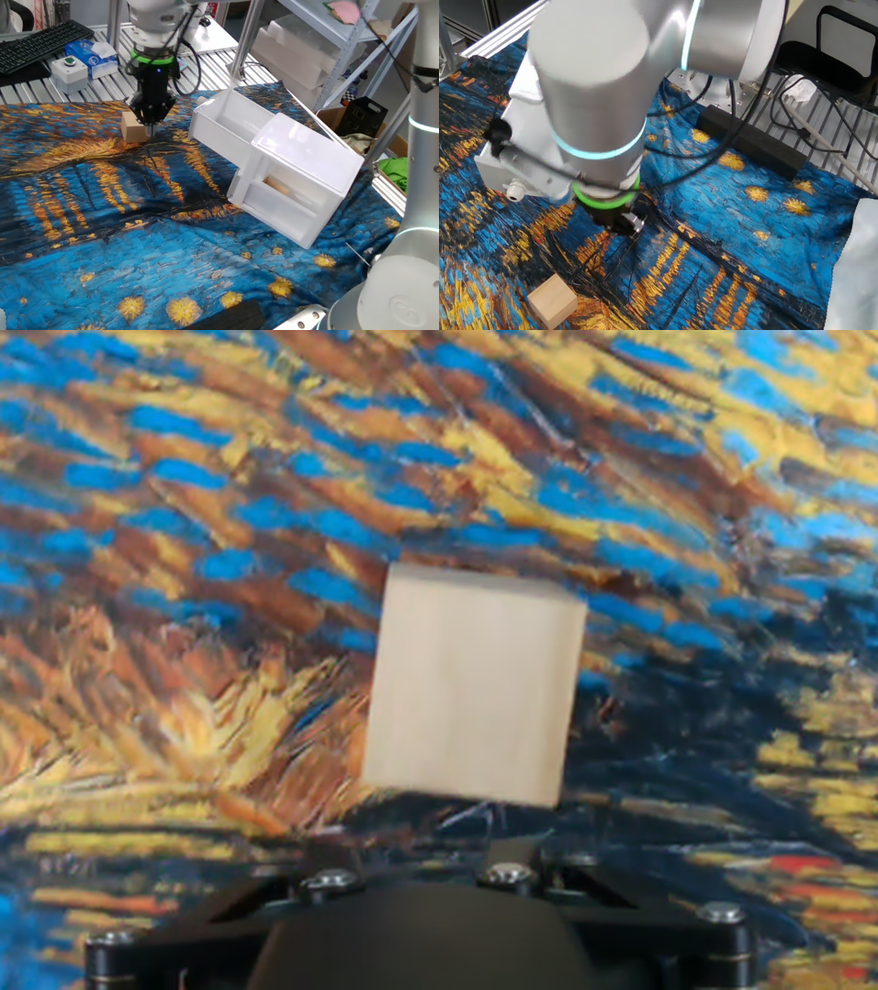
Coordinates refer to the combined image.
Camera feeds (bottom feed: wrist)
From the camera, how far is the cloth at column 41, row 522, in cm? around 34.6 cm
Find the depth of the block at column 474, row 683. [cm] around 29.9 cm
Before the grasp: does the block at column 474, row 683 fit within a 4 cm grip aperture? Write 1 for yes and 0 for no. 0
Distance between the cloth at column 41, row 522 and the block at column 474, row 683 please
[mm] around 162 mm
